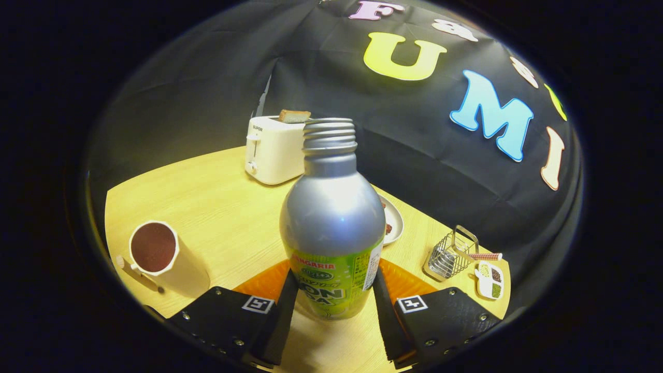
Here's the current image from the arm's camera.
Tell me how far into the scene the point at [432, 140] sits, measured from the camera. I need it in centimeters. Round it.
Approx. 48 centimeters

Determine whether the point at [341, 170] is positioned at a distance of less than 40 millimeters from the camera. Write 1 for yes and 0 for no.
0

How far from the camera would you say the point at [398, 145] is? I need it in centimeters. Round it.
Approx. 55 centimeters

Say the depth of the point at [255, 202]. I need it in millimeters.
Approx. 358 millimeters

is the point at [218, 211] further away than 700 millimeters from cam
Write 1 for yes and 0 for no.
0

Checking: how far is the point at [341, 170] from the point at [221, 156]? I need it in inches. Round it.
Approx. 25 inches

